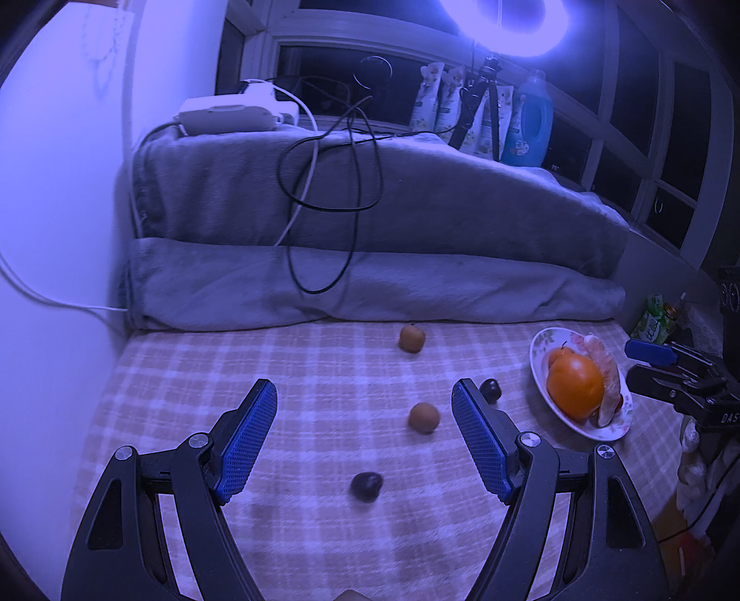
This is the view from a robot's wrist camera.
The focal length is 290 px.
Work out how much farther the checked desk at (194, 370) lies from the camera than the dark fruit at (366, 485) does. ~0.067m.
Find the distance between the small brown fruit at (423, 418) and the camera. ~0.223m.
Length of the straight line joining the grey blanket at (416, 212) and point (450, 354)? ~0.170m.
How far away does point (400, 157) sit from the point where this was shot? ~0.277m.
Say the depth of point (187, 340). ~0.269m.
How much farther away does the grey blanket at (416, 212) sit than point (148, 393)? ~0.113m.
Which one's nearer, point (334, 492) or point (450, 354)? Point (334, 492).
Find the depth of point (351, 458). ~0.206m.
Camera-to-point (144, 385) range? ~0.212m.
